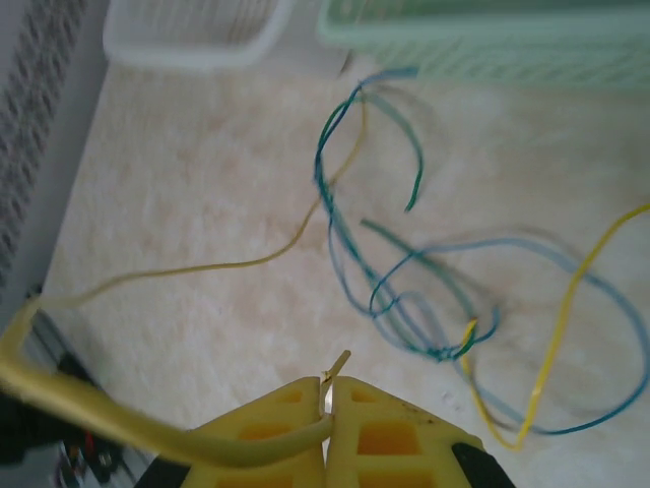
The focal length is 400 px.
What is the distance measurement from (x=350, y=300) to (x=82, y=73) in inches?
25.21

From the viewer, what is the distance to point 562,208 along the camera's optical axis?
0.223 metres

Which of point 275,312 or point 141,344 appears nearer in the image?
point 275,312

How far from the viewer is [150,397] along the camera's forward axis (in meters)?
0.431

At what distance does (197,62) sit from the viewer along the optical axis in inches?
10.93

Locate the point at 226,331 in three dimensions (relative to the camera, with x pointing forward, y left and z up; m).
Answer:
(0.373, 0.092, -0.078)

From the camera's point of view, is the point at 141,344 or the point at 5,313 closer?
the point at 141,344

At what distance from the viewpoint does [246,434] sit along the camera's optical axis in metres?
0.070

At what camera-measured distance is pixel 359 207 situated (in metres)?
0.305

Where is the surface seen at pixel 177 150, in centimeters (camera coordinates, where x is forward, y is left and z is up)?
(47.0, 17.5, 11.5)

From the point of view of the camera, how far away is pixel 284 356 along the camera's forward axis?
328 millimetres

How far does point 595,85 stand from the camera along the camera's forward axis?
21.2 centimetres

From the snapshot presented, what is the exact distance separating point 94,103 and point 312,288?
0.596 m

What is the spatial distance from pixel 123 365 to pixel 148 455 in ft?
0.364

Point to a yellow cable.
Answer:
[217,267]

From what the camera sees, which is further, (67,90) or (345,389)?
(67,90)

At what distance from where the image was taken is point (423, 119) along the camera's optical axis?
28.3cm

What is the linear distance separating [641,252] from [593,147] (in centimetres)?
6.1
